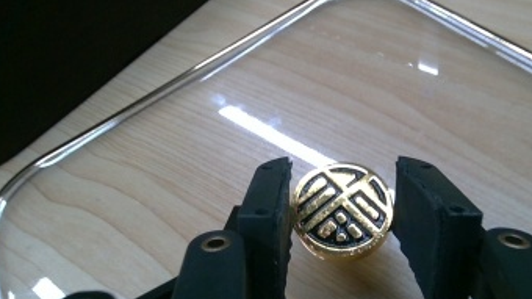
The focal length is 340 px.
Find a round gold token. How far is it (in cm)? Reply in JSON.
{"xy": [343, 207], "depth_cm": 9.2}
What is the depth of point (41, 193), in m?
0.160
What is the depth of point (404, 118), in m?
0.161
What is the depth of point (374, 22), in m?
0.201
